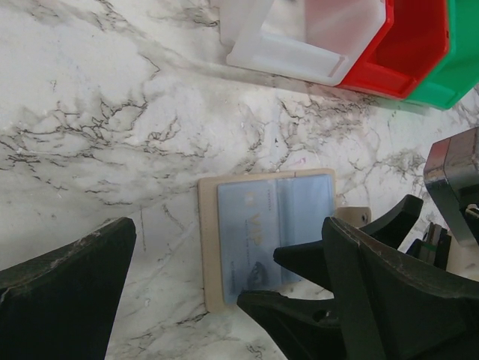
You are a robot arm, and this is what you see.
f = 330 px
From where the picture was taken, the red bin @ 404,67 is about 35 centimeters away.
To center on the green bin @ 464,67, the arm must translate right.
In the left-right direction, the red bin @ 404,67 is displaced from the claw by 18 centimeters right.
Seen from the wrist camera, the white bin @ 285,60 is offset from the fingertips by 4 centimeters right.
